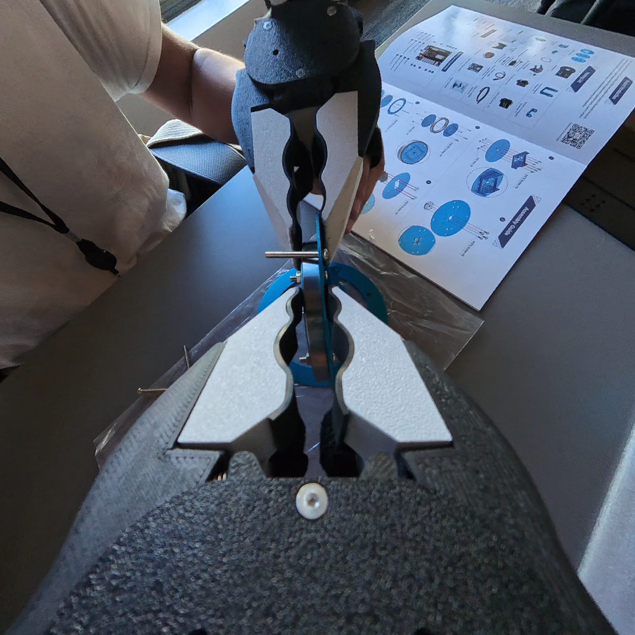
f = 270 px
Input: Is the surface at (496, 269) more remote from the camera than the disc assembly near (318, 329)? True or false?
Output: true
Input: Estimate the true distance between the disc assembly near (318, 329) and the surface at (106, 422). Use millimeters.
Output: Around 221 millimeters.
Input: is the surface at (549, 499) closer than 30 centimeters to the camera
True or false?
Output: true
